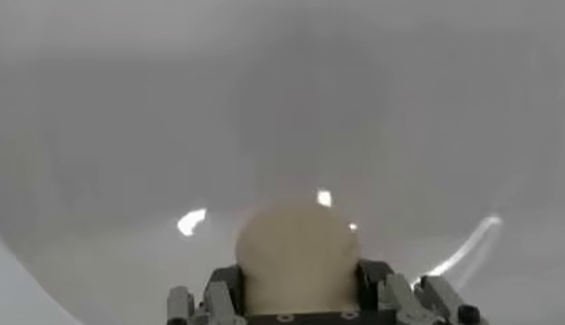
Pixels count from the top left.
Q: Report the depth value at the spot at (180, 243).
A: 25.6 centimeters
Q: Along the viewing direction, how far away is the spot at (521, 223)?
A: 28.3 centimeters
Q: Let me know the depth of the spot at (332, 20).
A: 26.3 centimeters
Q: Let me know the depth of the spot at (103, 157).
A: 24.8 centimeters
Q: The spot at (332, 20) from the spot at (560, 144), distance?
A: 16.8 centimeters
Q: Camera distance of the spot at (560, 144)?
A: 28.7 centimeters
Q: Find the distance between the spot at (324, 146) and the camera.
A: 26.6 centimeters
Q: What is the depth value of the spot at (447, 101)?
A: 27.2 centimeters
